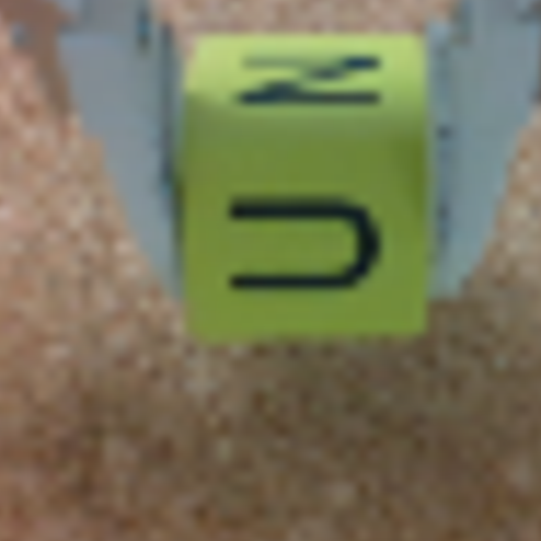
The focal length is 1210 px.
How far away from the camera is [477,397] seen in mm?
210

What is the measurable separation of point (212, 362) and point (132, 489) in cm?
2.8

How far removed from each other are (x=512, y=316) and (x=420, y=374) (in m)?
0.022

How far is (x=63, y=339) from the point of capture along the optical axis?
0.727ft

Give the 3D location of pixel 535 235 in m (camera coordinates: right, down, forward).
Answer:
(0.052, -0.007, 0.233)

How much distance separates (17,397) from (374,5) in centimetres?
12.6

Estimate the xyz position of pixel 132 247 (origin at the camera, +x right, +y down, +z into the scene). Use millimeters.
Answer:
(-26, -4, 235)

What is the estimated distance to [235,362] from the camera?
0.713 ft

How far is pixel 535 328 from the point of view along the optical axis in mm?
219

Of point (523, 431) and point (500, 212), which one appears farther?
point (500, 212)

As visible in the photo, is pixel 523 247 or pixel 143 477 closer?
pixel 143 477

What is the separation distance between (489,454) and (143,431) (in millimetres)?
59

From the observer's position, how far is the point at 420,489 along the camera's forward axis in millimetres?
200

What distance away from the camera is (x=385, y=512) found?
0.197 metres

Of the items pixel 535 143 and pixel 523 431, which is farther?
pixel 535 143

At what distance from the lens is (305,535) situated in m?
0.195

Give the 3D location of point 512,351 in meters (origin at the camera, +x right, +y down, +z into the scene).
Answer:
(0.043, 0.015, 0.216)

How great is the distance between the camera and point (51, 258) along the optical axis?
0.234 metres

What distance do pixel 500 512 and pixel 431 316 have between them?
0.041 m

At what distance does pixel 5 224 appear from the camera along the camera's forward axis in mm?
240

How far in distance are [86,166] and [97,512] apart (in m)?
0.079
